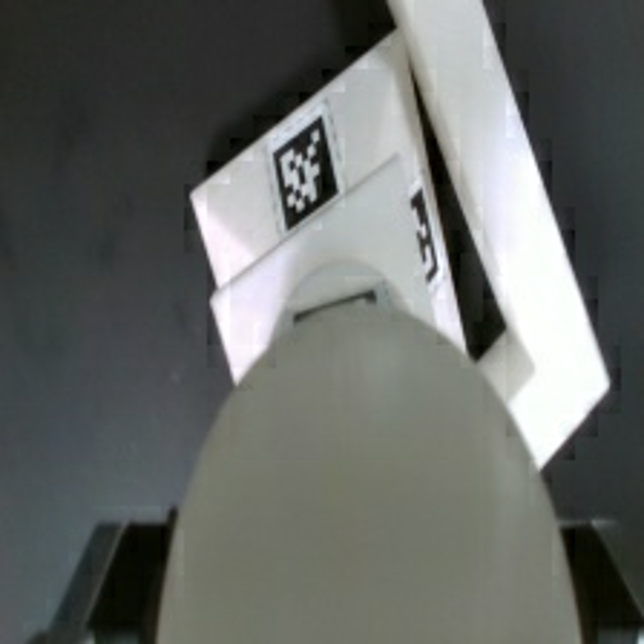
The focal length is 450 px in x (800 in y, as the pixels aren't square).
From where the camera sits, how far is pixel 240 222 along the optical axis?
17.5 cm

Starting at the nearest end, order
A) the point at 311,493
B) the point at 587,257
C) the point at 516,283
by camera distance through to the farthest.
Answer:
1. the point at 311,493
2. the point at 516,283
3. the point at 587,257

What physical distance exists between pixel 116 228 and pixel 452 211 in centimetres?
13.7

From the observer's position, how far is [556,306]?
0.159 metres

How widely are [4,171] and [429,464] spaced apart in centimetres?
19.1

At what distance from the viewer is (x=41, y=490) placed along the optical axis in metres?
0.204

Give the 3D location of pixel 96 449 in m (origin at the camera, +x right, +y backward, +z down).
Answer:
(-0.101, -0.201, 0.033)

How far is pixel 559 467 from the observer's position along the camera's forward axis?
0.653ft

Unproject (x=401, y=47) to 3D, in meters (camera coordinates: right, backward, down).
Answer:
(0.027, -0.164, -0.055)

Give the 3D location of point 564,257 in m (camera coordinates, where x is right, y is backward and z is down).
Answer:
(0.082, -0.156, -0.012)

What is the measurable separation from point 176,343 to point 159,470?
0.114ft

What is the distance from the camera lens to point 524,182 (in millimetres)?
152

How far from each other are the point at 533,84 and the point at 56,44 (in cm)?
18.4

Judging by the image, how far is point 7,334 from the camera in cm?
19.4

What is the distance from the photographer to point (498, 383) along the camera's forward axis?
0.557 feet

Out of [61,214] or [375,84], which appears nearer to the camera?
[375,84]

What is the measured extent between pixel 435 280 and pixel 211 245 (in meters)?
0.088

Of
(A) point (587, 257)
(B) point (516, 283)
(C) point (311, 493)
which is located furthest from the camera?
(A) point (587, 257)

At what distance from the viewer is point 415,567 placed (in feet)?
0.213

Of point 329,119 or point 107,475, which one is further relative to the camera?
point 107,475

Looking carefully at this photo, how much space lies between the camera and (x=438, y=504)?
6.7 cm

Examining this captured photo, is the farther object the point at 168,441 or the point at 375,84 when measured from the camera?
the point at 168,441
